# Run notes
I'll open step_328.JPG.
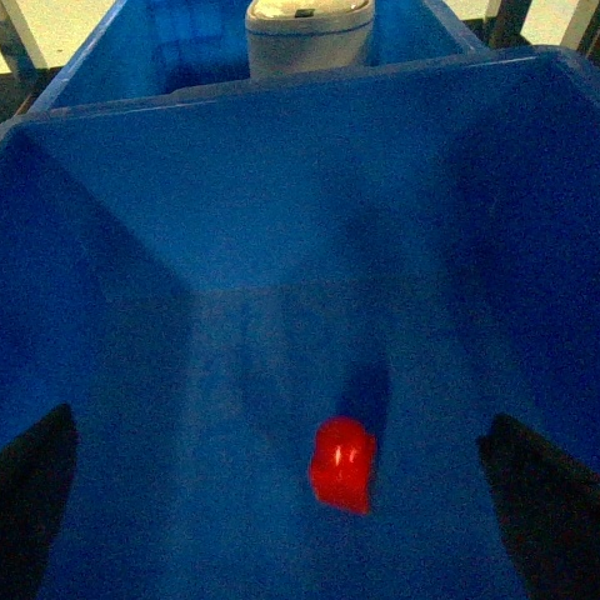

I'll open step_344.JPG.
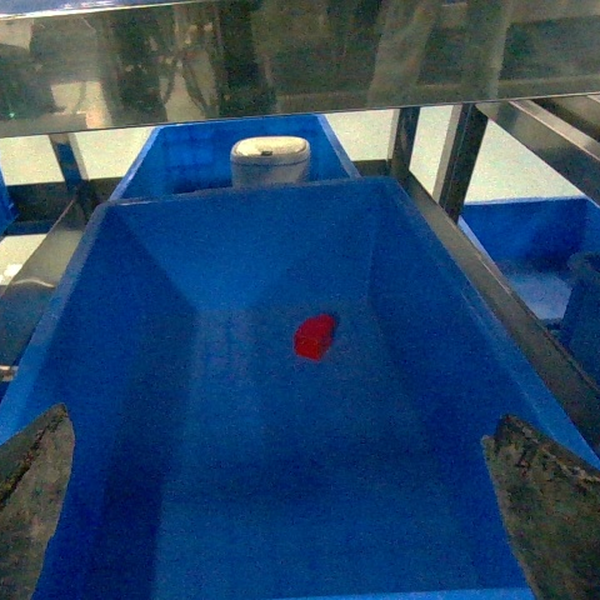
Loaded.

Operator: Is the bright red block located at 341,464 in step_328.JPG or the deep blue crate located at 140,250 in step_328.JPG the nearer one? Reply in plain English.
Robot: That would be the bright red block.
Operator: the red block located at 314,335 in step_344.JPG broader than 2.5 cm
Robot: Yes.
